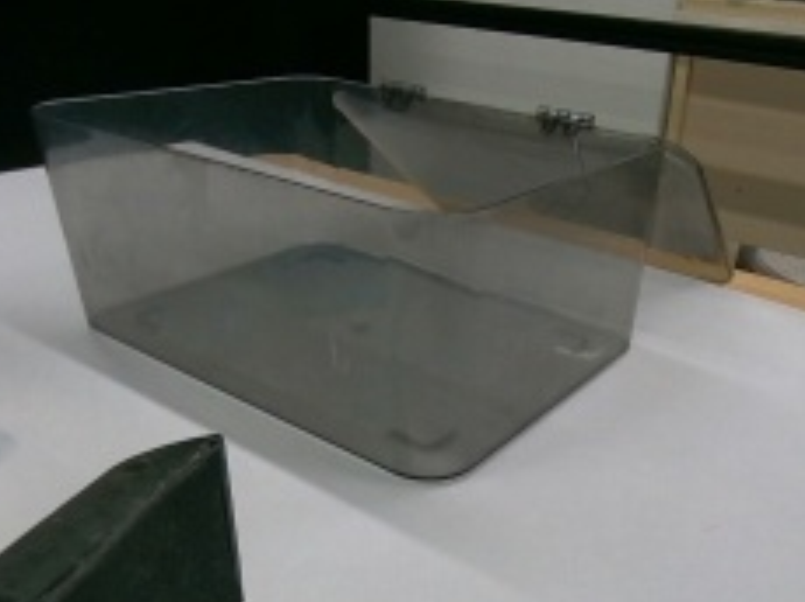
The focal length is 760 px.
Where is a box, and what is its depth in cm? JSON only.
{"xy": [355, 246], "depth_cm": 23.8}
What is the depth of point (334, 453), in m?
0.286
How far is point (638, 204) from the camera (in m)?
0.323
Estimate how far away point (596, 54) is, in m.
1.444
